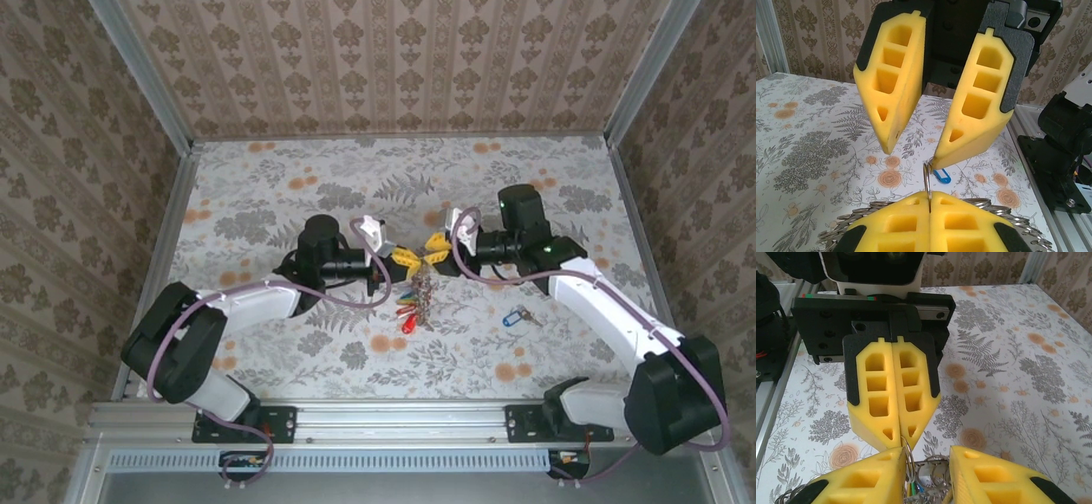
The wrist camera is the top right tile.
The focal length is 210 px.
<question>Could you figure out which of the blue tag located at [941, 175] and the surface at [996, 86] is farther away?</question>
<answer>blue tag located at [941, 175]</answer>
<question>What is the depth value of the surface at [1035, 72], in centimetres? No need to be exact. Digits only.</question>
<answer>62</answer>
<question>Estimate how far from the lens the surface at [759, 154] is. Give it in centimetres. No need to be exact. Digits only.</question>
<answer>36</answer>
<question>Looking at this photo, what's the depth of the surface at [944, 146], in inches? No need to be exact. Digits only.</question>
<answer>3</answer>
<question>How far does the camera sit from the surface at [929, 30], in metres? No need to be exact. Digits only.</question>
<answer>0.11</answer>
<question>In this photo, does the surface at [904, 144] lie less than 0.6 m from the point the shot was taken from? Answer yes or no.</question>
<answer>yes</answer>
